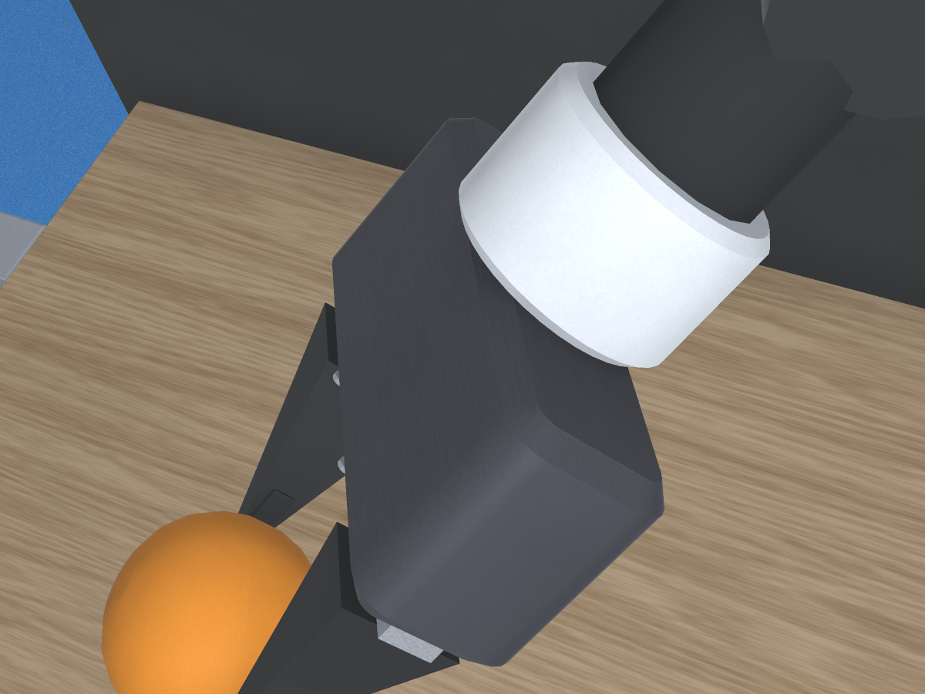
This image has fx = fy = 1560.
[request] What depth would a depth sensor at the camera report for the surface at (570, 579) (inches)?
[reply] 12.6 inches.
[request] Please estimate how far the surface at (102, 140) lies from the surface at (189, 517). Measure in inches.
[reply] 66.1 inches.
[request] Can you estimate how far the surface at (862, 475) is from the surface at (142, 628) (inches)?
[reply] 10.7 inches.
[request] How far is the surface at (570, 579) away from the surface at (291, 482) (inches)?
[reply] 5.1 inches.
